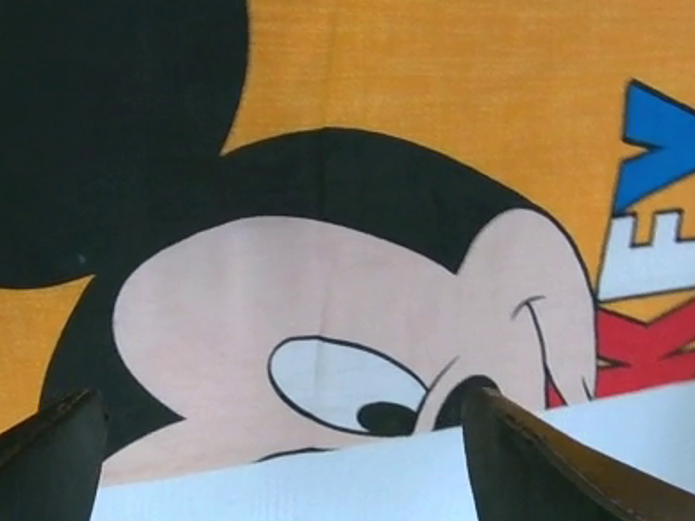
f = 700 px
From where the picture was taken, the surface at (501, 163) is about 29.3 cm away.
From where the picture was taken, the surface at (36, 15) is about 20.9 cm away.
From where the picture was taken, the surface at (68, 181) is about 22.5 cm away.
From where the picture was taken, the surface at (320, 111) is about 25.4 cm away.
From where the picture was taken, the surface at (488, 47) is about 27.6 cm away.
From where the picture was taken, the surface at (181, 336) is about 25.6 cm away.
